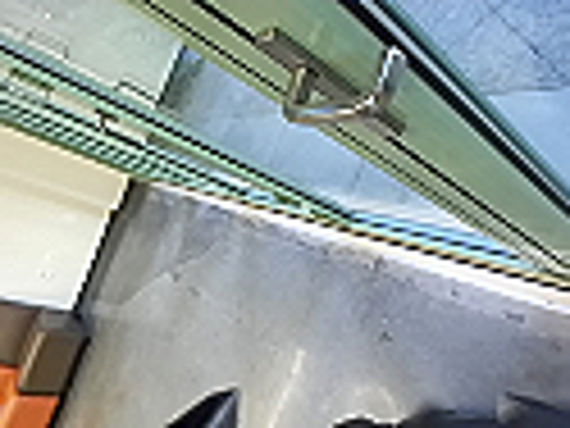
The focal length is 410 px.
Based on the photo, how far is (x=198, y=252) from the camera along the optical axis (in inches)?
112.77

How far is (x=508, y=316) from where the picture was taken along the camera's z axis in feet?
3.88

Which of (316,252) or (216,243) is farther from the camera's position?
(216,243)

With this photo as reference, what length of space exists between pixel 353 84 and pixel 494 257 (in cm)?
101.0

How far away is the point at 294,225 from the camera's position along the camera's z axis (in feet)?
7.06

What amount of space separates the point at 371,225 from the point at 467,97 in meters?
1.24

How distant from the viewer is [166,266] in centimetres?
320.3

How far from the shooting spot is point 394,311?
149.5 centimetres

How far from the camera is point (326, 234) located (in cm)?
193.2

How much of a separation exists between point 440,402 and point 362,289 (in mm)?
520

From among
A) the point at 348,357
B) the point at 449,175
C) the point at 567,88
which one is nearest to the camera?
the point at 449,175

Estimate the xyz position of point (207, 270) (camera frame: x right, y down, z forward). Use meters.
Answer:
(-0.493, 0.367, 2.690)

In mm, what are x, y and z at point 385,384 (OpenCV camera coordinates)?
(350, 598, 1417)

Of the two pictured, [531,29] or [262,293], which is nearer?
[531,29]

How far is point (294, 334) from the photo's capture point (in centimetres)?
186.7

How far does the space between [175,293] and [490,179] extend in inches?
104.34

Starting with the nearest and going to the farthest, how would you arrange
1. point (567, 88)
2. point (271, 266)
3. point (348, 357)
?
point (567, 88) → point (348, 357) → point (271, 266)

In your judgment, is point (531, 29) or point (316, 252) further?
point (316, 252)

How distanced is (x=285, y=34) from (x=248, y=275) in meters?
2.02

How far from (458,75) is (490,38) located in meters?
0.90

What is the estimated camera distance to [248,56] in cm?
42.8

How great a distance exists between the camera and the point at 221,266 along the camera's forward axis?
2575mm

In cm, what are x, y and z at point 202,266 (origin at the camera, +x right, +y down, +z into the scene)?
(-53.4, 34.5, 275.1)
